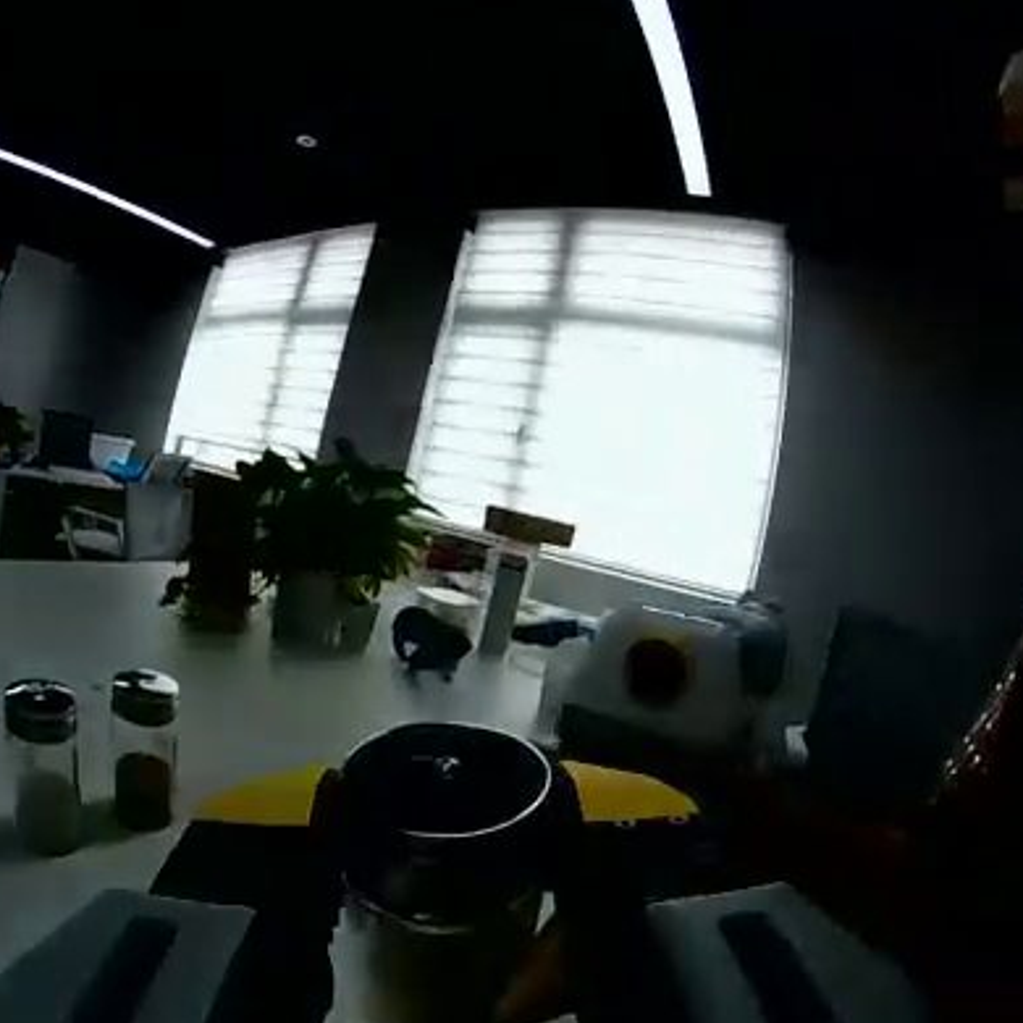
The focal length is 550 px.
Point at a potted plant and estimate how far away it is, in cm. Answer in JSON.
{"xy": [337, 533], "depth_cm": 93.7}
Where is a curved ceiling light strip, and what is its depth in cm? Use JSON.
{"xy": [675, 80], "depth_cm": 122.6}
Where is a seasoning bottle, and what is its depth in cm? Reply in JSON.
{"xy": [145, 696], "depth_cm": 34.1}
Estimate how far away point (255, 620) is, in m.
1.008
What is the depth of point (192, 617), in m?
0.918
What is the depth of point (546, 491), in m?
2.537
